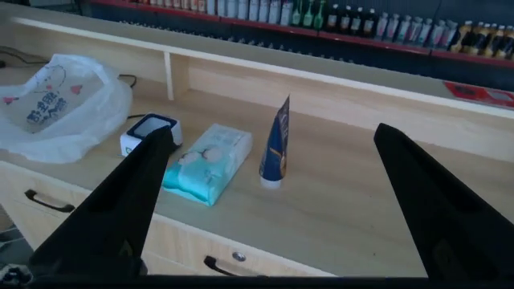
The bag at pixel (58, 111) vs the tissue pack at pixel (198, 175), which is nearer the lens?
The tissue pack.
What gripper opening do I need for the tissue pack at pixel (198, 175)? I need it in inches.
4.2 inches.
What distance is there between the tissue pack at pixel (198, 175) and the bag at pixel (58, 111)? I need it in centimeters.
49.6 centimeters.
